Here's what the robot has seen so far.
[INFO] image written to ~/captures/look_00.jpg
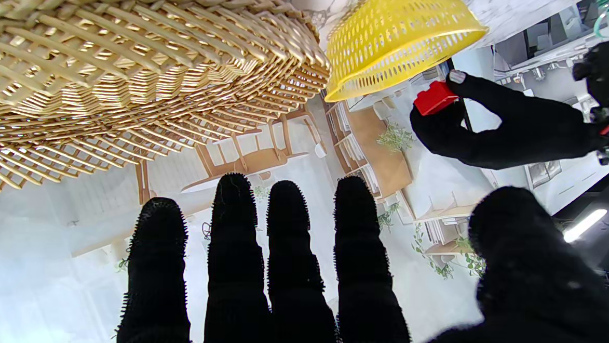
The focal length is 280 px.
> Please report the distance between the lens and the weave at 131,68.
Approximately 5.1 inches.
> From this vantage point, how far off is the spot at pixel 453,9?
Approximately 11.4 inches.
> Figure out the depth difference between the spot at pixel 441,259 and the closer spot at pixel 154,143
Approximately 30.0 inches.
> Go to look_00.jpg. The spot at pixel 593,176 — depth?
Approximately 86.7 inches.
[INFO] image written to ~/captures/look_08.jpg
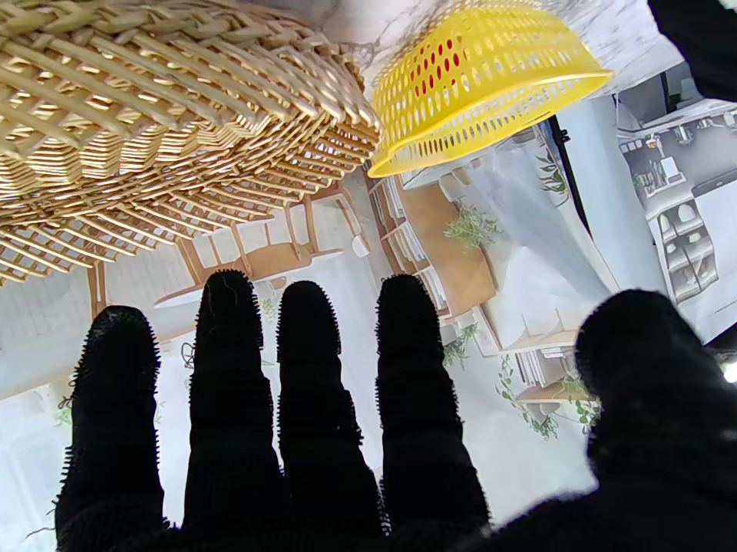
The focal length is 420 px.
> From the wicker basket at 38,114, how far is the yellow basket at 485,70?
Approximately 9.4 inches.
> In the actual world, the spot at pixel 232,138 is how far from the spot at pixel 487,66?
Approximately 7.1 inches.
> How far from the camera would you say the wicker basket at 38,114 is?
Approximately 4.6 inches.
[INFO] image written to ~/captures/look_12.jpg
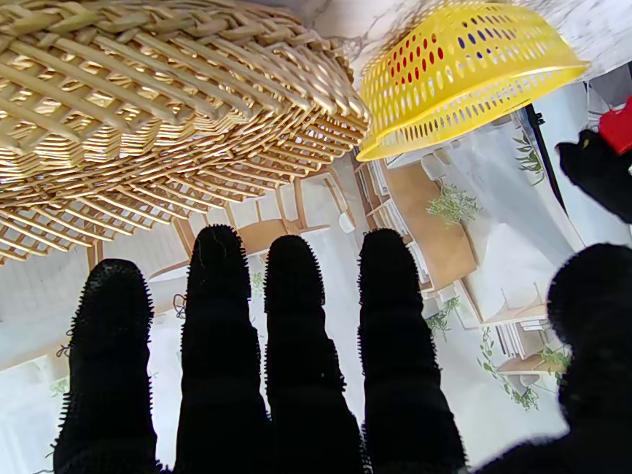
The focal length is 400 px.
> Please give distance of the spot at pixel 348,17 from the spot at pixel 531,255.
Approximately 40.7 inches.
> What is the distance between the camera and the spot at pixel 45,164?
Approximately 10.8 inches.
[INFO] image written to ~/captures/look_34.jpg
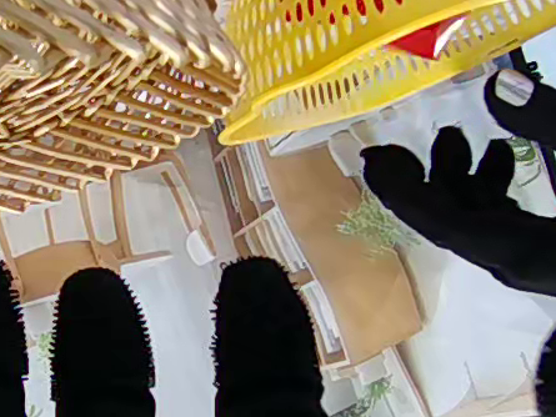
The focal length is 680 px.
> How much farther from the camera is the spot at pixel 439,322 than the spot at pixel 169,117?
Approximately 33.3 inches.
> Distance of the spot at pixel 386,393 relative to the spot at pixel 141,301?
Approximately 16.7 inches.
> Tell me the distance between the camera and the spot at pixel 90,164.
Approximately 13.1 inches.
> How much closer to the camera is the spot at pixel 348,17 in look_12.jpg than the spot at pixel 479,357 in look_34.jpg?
35.9 inches.
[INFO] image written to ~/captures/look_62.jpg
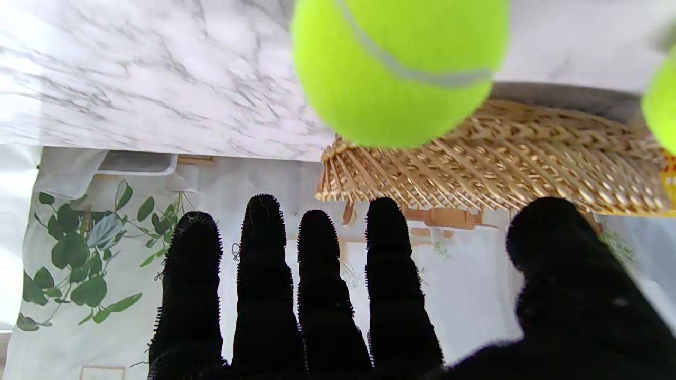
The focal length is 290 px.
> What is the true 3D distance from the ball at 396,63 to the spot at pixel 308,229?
Approximately 2.9 inches.
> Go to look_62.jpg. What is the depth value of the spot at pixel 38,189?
Approximately 24.8 inches.
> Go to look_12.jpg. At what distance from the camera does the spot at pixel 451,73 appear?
Approximately 10.1 inches.
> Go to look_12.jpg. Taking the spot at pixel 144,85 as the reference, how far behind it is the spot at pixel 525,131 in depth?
Approximately 42.3 inches.
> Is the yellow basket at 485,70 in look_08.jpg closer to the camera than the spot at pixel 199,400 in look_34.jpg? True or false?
True.
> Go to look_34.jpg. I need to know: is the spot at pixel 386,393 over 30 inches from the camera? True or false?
True.
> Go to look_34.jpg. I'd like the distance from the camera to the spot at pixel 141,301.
Approximately 33.4 inches.
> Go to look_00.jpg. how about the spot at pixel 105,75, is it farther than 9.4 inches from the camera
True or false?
False.
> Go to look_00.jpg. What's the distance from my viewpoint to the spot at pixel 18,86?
Approximately 4.5 inches.
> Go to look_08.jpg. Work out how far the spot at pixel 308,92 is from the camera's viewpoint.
Approximately 6.7 inches.
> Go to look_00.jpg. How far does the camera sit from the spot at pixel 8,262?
Approximately 18.8 inches.
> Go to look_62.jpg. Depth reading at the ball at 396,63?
Approximately 2.8 inches.
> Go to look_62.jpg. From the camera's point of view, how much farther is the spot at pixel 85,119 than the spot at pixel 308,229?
Approximately 6.8 inches.
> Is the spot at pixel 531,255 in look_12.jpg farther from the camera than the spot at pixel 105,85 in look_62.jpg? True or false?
True.
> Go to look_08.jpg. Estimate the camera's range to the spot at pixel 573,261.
Approximately 47.3 inches.
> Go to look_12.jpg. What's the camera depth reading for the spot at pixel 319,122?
Approximately 11.1 inches.
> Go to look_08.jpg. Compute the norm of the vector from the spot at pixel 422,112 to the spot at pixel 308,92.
Approximately 5.4 inches.
